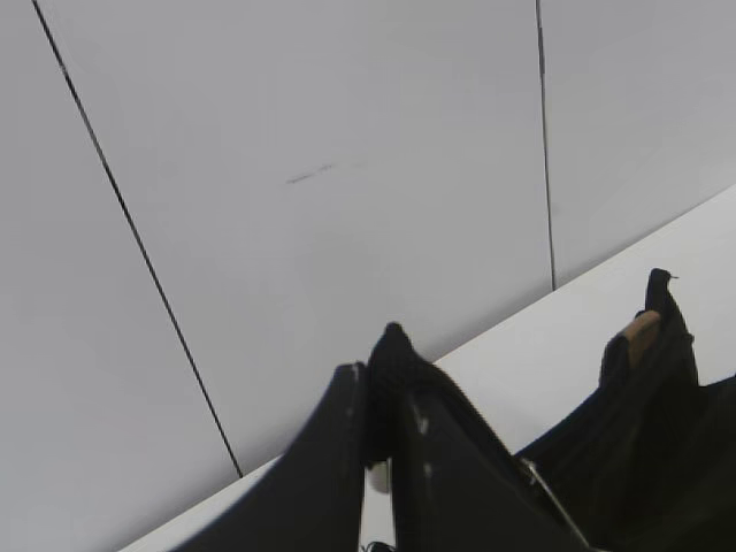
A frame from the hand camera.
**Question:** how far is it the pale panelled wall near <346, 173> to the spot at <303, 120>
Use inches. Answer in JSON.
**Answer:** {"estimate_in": 2.5}

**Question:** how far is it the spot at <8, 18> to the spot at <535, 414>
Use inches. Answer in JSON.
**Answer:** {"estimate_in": 19.5}

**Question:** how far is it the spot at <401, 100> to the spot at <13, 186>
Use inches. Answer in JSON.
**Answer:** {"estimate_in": 12.1}

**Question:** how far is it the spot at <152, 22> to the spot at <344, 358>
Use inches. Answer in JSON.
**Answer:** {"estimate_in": 13.4}

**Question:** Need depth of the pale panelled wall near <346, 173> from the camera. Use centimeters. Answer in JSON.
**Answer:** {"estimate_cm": 49.8}

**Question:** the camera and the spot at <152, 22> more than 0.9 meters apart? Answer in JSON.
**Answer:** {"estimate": false}

